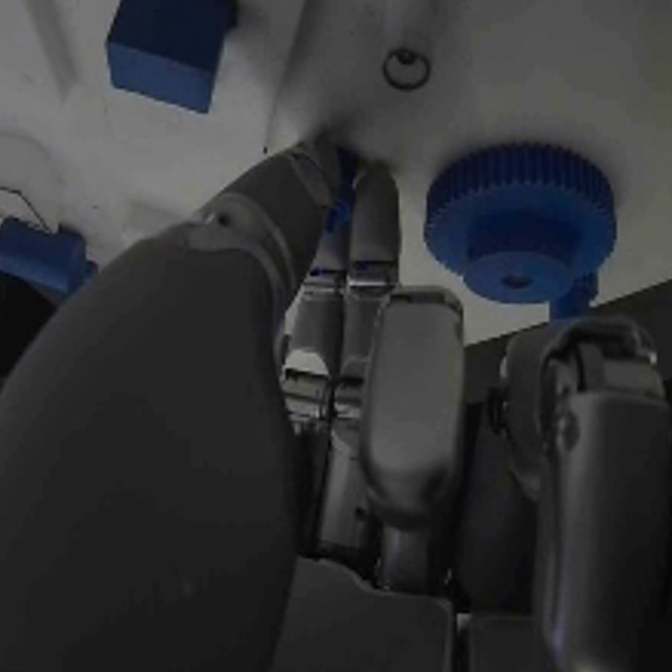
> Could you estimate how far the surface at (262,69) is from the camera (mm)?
89
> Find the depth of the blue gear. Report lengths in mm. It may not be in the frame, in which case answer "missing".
114
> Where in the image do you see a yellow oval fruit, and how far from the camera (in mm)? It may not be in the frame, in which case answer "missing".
missing
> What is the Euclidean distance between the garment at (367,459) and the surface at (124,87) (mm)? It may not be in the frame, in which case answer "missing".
missing
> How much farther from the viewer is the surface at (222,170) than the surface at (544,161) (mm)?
36
